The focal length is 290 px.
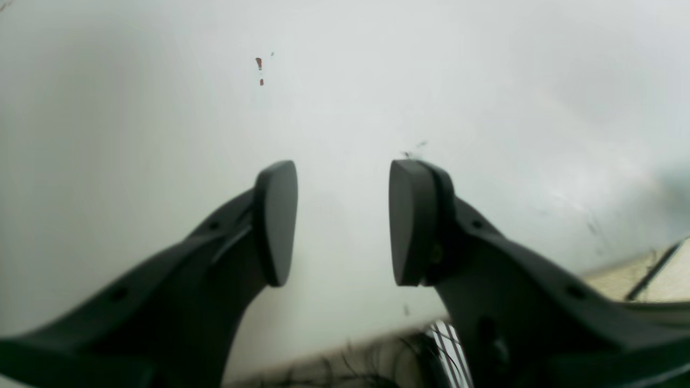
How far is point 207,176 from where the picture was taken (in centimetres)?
19.1

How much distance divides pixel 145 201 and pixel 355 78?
0.16m

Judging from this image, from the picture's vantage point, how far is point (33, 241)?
192mm

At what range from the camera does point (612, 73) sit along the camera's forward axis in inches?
7.07

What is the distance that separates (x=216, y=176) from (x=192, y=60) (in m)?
0.10

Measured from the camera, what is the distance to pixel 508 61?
7.44 inches

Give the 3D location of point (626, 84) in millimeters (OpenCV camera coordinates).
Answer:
(169, -69, 177)

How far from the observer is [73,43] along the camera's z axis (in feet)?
0.77

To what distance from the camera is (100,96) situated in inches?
8.60

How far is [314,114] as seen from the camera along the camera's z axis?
195mm

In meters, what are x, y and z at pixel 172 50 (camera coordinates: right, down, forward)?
(-0.136, -0.112, 0.222)

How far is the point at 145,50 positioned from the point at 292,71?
123mm

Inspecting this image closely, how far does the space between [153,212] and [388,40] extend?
0.20 m

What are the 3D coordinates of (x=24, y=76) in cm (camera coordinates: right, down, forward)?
(-26.7, -9.9, 23.3)

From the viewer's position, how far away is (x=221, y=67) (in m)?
0.21

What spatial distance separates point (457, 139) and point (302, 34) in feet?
0.45

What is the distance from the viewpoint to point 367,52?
204mm

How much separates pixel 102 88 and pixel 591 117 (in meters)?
0.34
